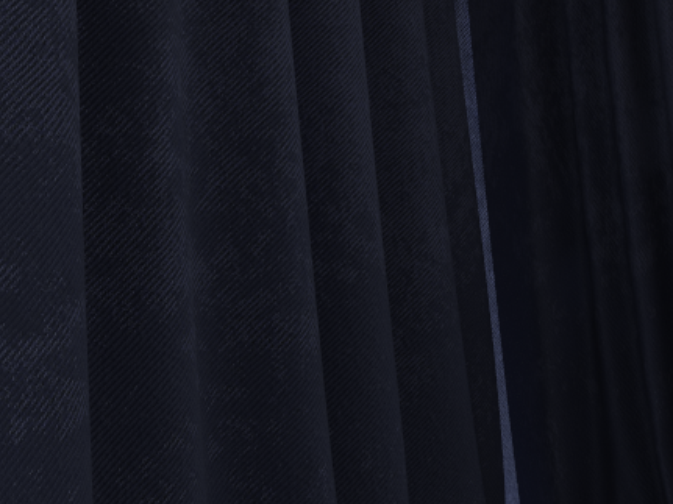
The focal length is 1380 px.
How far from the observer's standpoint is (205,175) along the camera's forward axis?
134 cm

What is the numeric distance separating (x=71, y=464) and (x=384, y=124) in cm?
71

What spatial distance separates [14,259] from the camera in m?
1.05

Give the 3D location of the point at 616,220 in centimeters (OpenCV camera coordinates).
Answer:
(39, -4, 192)

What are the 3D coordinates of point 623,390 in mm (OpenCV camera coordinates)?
(397, 193, 1919)

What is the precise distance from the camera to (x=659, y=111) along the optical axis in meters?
1.91

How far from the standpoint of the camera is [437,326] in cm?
171

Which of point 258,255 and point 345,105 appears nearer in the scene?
point 258,255

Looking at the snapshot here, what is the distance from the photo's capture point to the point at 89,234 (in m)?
1.23

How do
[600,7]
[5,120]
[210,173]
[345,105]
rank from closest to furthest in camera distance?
[5,120] < [210,173] < [345,105] < [600,7]

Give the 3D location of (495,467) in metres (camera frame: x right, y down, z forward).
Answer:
(0.22, 0.29, 1.93)

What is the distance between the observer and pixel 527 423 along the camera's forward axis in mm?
1988

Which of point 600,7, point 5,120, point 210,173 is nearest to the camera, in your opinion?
point 5,120

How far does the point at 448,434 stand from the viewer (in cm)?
173

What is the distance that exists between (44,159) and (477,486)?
0.88m

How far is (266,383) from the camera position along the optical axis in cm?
137

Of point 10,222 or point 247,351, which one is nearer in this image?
point 10,222

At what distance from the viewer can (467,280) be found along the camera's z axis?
189 cm

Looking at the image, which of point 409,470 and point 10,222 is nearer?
point 10,222

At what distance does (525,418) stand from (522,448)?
0.05 metres

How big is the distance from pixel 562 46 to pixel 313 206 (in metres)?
0.62

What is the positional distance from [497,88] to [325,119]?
53 centimetres

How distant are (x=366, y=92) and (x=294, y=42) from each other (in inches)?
3.9
